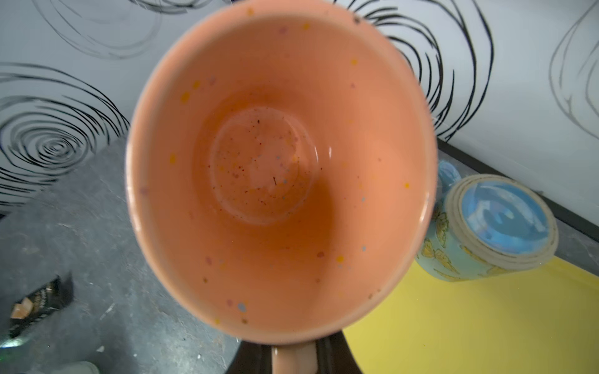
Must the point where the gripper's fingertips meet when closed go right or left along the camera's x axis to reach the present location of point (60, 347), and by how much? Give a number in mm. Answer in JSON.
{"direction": "left", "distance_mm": 339}

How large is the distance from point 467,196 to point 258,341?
0.741 feet

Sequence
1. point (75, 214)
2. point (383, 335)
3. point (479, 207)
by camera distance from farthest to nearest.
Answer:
point (75, 214) → point (383, 335) → point (479, 207)

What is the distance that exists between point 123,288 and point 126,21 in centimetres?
49.8

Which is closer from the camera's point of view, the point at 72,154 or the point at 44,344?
the point at 44,344

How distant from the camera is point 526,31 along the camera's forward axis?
237 mm

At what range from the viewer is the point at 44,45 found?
1.269 ft

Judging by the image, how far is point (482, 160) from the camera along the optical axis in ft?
1.15

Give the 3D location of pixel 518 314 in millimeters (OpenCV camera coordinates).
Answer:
(262, 139, 241)

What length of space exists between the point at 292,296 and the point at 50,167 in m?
0.71

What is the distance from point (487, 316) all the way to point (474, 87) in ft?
0.94

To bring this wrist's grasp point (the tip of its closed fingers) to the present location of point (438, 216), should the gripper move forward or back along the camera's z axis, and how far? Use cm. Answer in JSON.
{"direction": "forward", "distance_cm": 11.8}

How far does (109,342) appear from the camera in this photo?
0.974ft

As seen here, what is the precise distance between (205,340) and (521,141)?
513mm

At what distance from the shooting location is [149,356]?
282 mm

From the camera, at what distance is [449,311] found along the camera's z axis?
0.827 ft

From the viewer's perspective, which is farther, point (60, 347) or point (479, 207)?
point (60, 347)

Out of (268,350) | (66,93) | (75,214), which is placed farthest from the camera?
(66,93)

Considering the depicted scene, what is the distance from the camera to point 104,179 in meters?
0.44

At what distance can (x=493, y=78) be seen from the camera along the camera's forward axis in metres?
0.28

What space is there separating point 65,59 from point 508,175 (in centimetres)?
83.1

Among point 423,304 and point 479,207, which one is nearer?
point 479,207

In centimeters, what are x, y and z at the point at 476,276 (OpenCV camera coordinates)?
(18.7, 8.6, 21.2)

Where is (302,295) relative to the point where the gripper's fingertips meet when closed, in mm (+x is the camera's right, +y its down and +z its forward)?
(5, -14, -20)

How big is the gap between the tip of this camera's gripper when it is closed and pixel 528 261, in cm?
20.6

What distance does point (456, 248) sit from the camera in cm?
19.5

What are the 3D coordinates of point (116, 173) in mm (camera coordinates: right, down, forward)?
(-371, -25, 440)
